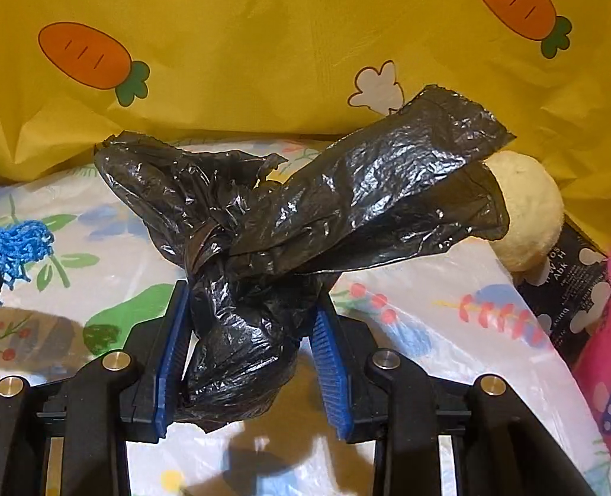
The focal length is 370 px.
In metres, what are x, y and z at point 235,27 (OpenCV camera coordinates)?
(-0.062, -0.212, 0.303)

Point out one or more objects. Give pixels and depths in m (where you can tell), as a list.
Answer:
- dark printed box (571, 284)
- cream plush ball (527, 208): 0.348 m
- knotted black plastic bag (311, 196): 0.096 m

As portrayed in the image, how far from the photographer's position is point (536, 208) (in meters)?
0.346

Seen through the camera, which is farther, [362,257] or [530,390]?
[530,390]

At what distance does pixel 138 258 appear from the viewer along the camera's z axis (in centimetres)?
30.9

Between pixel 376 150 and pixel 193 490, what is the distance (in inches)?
7.53

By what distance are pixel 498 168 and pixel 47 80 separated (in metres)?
0.567

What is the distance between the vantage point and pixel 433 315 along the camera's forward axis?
0.865 feet

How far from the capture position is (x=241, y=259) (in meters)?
0.103

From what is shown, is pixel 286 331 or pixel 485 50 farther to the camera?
pixel 485 50

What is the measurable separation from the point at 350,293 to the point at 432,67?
272mm

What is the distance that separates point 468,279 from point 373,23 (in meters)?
0.250

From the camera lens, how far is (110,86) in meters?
0.390

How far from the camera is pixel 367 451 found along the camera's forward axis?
7.40 inches

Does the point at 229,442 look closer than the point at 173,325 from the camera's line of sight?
No

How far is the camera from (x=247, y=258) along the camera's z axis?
0.102 m

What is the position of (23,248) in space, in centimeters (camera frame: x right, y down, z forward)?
(-14.5, 0.5, 14.9)

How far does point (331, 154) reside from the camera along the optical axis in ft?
0.328
